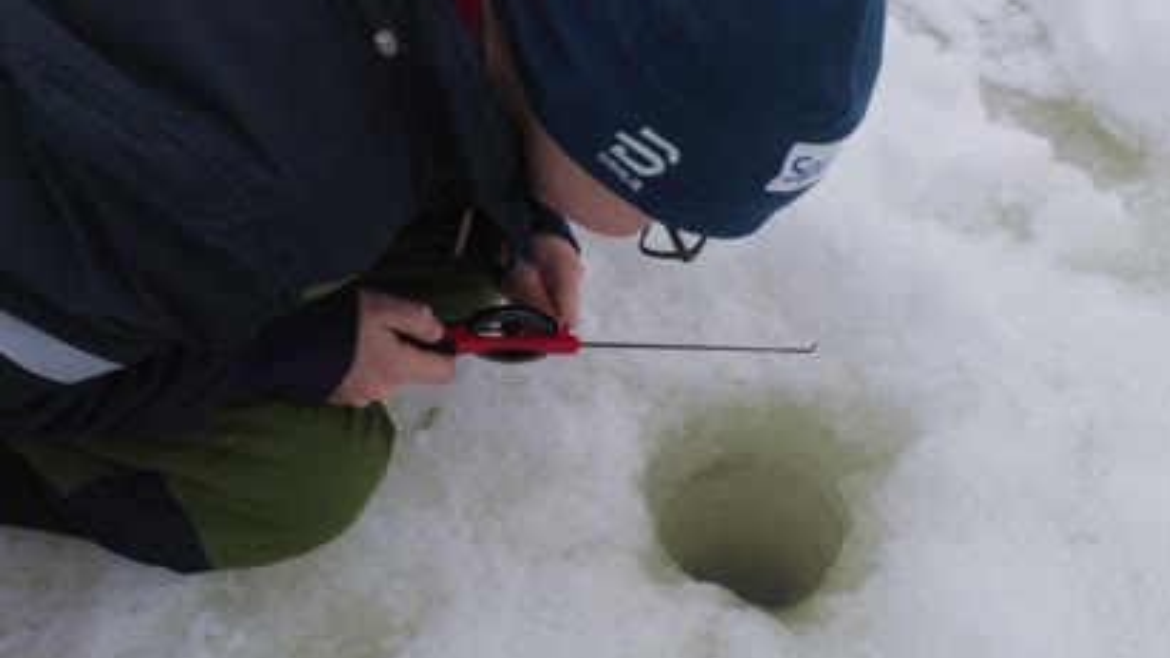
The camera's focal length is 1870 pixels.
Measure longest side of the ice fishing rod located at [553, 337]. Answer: 0.34 meters
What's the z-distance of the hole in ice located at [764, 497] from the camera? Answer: 1.85 meters
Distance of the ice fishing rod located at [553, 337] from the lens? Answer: 1.57 meters
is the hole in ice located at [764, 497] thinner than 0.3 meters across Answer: yes
